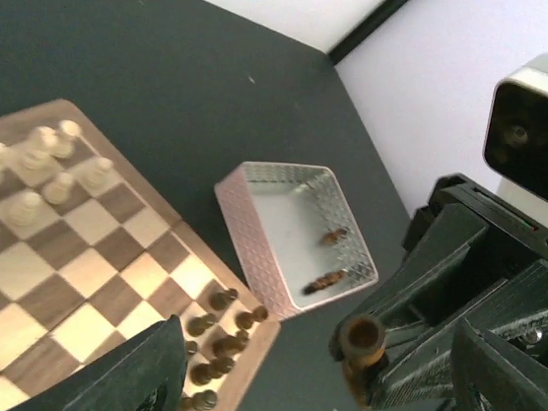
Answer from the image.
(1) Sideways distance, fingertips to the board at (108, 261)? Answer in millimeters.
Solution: Left: 162 mm.
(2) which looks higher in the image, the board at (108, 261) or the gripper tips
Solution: The board at (108, 261).
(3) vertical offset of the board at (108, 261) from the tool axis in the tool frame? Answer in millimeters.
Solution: Down: 91 mm.
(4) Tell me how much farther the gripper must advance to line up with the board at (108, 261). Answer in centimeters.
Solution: About 17.3 cm.
